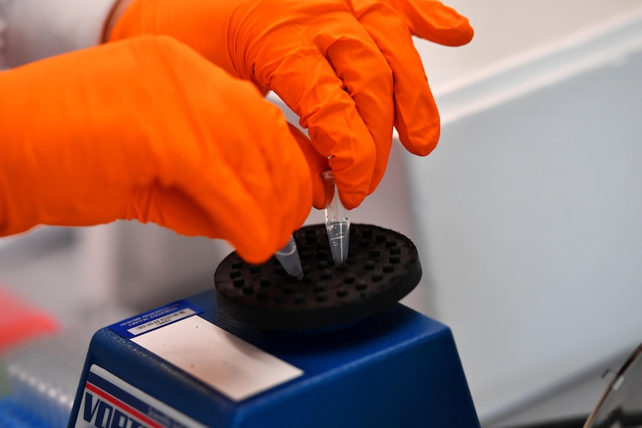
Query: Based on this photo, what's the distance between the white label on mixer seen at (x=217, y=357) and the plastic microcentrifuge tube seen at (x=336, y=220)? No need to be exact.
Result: 7 centimeters
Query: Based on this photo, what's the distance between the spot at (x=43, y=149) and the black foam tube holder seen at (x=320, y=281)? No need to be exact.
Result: 11 centimeters
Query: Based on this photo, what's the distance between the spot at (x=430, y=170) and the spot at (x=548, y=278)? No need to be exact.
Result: 9 centimeters
